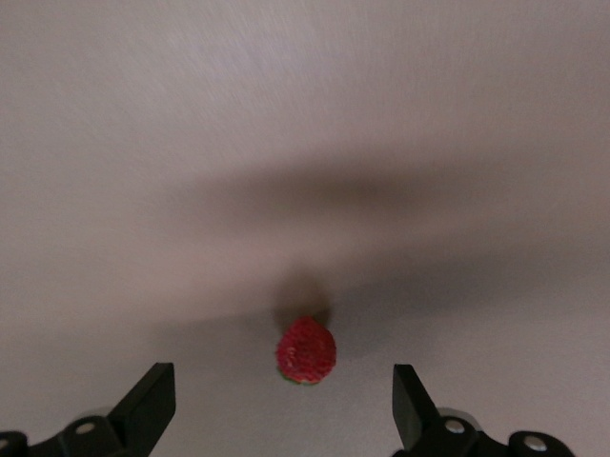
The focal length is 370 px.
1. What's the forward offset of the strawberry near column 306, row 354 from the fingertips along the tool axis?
1.5 cm forward.
